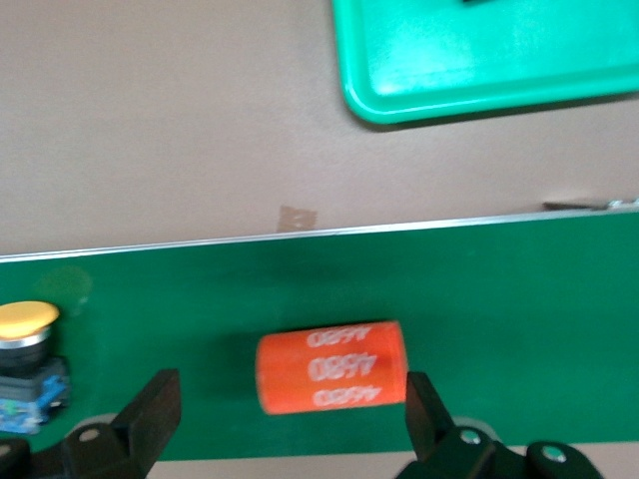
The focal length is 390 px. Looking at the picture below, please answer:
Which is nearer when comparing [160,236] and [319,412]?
[319,412]

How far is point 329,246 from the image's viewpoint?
234 mm

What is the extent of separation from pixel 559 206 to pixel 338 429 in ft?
0.733

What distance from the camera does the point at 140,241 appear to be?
12.31 inches

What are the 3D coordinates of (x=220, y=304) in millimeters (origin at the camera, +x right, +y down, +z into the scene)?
(-64, 40, 242)

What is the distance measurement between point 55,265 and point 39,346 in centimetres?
5.1

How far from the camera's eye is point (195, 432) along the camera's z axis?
0.839ft

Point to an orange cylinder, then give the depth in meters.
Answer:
[331,368], 0.202 meters

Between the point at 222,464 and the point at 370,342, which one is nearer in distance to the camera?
the point at 370,342

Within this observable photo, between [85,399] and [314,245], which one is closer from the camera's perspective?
[314,245]

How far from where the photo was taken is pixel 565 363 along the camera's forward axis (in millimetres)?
238

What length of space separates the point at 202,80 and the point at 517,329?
0.281 m

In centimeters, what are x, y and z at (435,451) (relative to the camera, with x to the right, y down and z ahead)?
(3.0, 5.5, 9.9)

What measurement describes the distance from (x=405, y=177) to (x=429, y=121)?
0.044 metres

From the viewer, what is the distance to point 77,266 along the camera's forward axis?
0.242m

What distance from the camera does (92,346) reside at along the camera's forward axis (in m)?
0.250

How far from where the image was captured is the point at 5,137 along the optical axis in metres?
0.305

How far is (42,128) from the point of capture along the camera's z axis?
0.302 m
